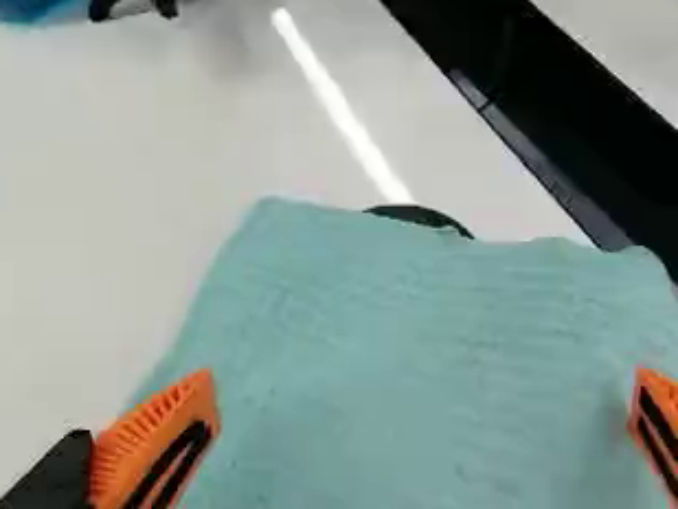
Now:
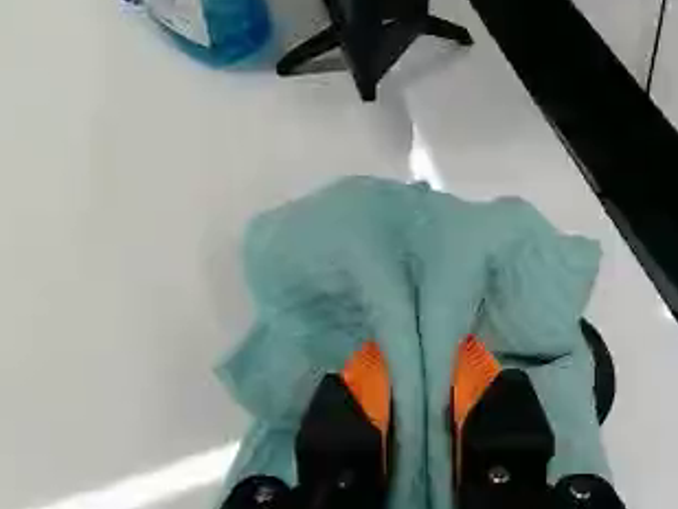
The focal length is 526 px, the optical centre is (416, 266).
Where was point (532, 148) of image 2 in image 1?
[381, 54]
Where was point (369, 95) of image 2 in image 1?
[170, 10]
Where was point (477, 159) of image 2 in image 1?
[324, 73]
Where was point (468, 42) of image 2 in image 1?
out of view
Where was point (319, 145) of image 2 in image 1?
[138, 86]
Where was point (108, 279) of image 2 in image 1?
out of view
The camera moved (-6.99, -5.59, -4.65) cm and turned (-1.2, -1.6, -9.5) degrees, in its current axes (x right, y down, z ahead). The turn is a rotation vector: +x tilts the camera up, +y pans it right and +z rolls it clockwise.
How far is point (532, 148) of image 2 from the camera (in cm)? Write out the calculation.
Match in image 1: (381, 54)
Lens distortion: small
Corrected for the turn = (381, 54) rotated by (1.2, 1.6, 9.5) degrees = (432, 40)
Disparity in y = 40 − 148 = -108 px
Pixels from centre = 40 − 266 = -226 px
Depth = (focal length × move down − pixels from centre × move ahead) ÷ disparity = (526 × (-5.59) − (-226) × (-4.65)) ÷ (-108) = (-2940.34 − 1050.9) ÷ (-108) = -3991.24 ÷ (-108) = 37.0 cm
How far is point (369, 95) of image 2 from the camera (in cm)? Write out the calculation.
Match in image 1: (170, 10)
Lens distortion: small
Corrected for the turn = (170, 10) rotated by (1.2, 1.6, 9.5) degrees = (231, -37)
Disparity in x = 231 − 369 = -138 px
Pixels from centre = 231 − 416 = -185 px
Depth = (focal length × move right − pixels from centre × move ahead) ÷ disparity = (526 × (-6.99) − (-185) × (-4.65)) ÷ (-138) = (-3676.74 − 860.25) ÷ (-138) = -4536.99 ÷ (-138) = 32.9 cm
